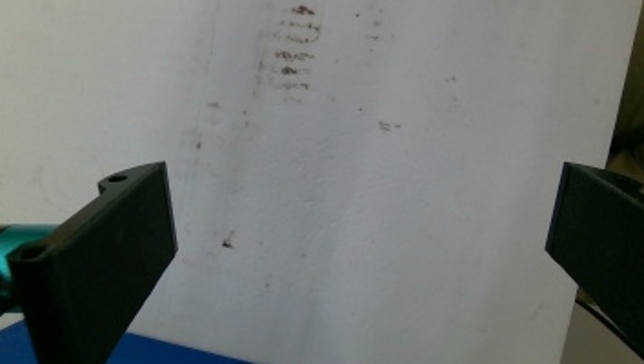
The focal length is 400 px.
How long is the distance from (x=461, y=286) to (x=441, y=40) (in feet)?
0.590

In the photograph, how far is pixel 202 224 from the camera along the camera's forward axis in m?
0.295

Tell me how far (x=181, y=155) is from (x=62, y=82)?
0.106m

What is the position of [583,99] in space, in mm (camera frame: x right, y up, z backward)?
(189, 60, -281)

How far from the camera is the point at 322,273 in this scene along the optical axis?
293mm

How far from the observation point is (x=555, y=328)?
11.36 inches

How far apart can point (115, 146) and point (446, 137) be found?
24.5cm

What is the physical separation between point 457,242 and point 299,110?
151mm

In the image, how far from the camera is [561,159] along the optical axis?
283 mm

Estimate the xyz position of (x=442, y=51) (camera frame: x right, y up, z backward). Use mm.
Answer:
(88, 95, -283)

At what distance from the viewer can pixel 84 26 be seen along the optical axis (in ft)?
0.958

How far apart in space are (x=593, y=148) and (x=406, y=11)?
0.168 meters

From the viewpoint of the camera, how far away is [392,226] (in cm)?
29.0

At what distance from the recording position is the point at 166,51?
290mm

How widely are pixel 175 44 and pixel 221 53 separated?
35 millimetres

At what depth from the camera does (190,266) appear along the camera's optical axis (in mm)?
297

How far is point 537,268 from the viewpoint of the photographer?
0.287 m

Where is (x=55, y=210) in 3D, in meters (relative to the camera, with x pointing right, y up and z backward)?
(-0.201, -0.021, -0.299)
